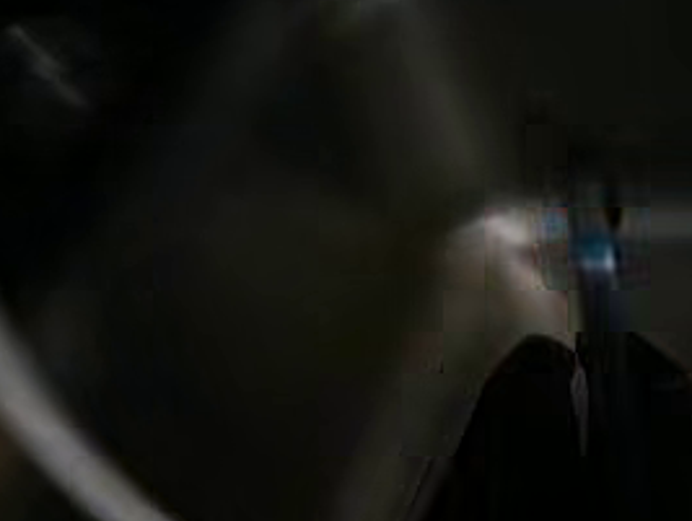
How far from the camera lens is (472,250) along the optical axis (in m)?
0.581

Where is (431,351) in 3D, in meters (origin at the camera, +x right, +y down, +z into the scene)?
(0.046, 0.048, 0.562)

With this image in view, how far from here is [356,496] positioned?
0.521 m

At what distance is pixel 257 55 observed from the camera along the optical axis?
49.0cm

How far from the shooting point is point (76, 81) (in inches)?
19.26

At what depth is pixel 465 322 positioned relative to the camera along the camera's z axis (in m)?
0.574

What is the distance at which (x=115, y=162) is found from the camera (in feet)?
1.473

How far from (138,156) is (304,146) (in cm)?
8.3

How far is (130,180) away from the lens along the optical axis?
0.440 metres

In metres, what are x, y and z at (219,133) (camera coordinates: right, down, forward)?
(-0.053, -0.055, 0.463)

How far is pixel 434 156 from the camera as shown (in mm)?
571

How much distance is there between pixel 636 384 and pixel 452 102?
0.484 metres

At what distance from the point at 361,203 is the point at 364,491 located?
0.142 m

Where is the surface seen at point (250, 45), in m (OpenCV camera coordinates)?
(-0.043, -0.099, 0.492)

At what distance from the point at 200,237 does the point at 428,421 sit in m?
0.170

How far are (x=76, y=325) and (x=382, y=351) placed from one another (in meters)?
0.183

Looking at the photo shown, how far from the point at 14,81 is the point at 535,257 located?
283 mm

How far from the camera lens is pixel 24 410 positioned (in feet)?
0.905
